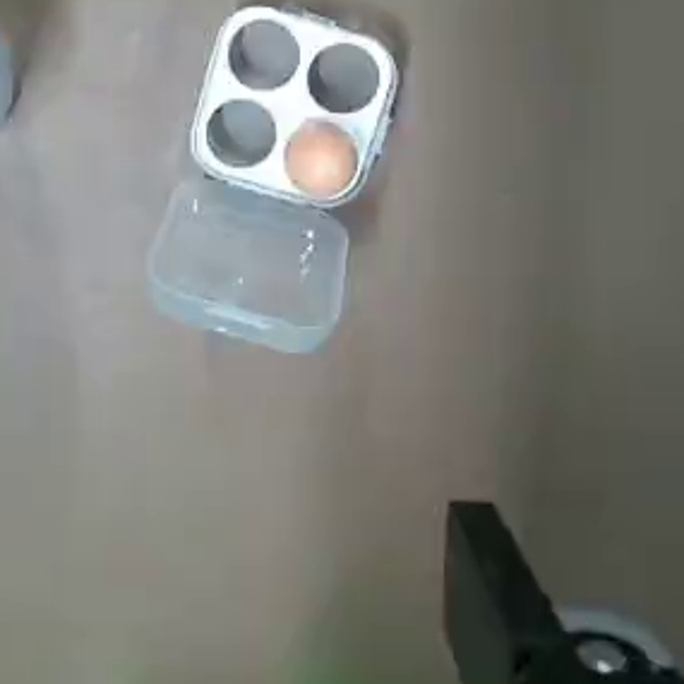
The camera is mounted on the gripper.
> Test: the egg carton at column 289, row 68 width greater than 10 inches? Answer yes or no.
No
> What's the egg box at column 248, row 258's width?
About 3.8 inches, judging by the image.
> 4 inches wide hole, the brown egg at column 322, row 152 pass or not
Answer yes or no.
Yes
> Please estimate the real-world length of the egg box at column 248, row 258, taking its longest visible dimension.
7.1 inches end to end.
